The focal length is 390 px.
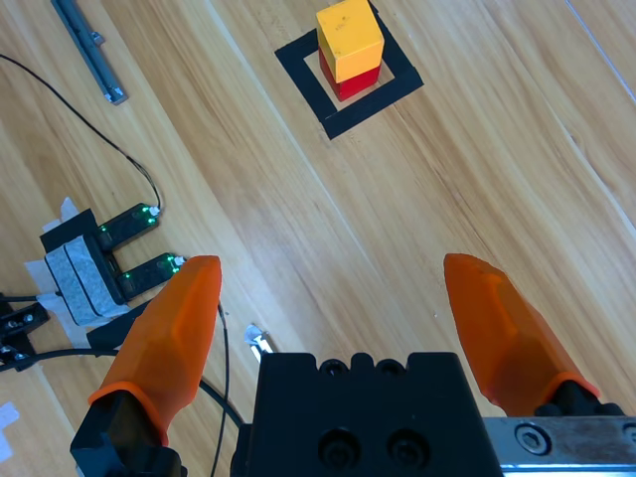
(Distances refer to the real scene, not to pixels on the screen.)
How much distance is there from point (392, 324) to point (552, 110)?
0.806ft

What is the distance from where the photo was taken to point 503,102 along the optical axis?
358 mm

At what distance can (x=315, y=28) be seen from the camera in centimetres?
36.8

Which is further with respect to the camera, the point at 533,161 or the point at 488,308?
the point at 533,161

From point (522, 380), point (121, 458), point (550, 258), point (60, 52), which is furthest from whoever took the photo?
point (60, 52)

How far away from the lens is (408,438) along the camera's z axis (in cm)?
6.8

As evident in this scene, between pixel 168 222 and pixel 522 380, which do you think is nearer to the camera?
pixel 522 380

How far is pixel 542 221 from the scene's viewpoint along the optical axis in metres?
0.351

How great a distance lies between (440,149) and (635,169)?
17.7cm

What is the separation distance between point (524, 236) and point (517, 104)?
122 millimetres

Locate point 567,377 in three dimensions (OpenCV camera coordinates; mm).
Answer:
(58, 30, 90)

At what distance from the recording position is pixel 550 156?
0.353 metres

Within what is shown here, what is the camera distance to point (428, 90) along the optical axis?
0.361 m

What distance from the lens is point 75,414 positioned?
0.359 m

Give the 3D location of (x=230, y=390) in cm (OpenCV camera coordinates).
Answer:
(-8.0, 13.1, 35.5)

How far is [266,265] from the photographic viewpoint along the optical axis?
35.9cm

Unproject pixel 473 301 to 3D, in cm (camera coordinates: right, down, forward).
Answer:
(4.9, 1.7, 12.3)

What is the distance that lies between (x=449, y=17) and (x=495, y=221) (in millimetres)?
197

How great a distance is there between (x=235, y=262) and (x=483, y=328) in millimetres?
274

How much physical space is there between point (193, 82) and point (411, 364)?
0.368m

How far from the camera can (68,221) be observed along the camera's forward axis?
1.202 ft

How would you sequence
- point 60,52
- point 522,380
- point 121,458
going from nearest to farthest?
point 121,458, point 522,380, point 60,52

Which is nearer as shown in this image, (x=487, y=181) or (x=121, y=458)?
(x=121, y=458)
